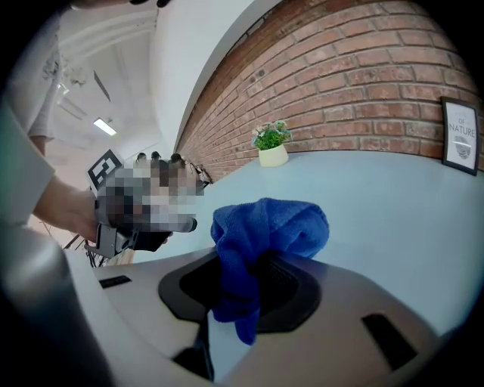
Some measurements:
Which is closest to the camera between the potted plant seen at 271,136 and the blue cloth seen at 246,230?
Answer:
the blue cloth
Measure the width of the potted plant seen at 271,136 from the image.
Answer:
roughly 12.7 centimeters
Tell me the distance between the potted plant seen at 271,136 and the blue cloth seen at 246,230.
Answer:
roughly 43.3 centimeters
